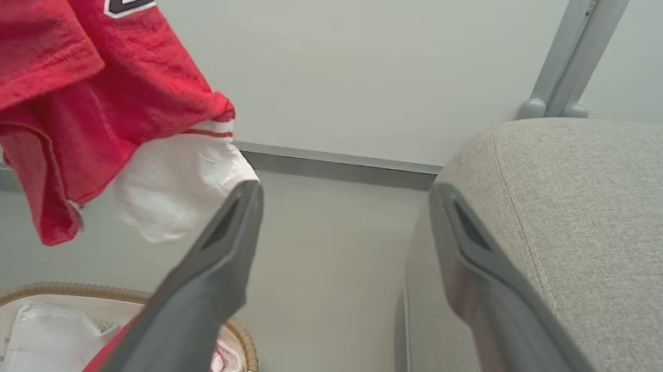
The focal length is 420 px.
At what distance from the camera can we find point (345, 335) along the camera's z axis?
582mm

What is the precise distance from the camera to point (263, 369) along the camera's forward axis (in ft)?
1.766

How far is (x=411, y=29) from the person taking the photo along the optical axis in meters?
0.609

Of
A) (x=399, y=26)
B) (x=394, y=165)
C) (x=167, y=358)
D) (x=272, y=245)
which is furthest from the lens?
(x=394, y=165)

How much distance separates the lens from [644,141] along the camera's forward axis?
1.180 feet

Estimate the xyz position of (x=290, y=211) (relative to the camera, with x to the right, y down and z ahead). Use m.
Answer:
(-0.074, 0.045, 0.751)

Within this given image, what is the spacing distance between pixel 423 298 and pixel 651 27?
524 mm

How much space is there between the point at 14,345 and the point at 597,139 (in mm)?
607

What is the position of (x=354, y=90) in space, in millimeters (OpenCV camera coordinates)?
(39, -157, 682)

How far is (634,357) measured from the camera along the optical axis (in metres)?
0.219

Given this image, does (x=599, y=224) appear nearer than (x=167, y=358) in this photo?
No

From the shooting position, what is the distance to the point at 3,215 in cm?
69.0

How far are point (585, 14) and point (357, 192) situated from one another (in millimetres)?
466

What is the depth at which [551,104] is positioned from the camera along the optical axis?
664 millimetres

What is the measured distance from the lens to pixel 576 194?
0.310 meters

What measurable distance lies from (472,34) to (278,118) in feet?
1.125

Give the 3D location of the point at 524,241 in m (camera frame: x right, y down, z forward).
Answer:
(0.137, 0.040, 0.298)

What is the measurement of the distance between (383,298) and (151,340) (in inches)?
23.23

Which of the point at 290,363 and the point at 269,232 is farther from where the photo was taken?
the point at 269,232

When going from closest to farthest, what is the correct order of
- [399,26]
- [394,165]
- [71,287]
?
1. [71,287]
2. [399,26]
3. [394,165]

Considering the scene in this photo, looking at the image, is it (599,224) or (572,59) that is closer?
(599,224)

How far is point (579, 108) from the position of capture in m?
0.655

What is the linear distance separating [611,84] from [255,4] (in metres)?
0.560
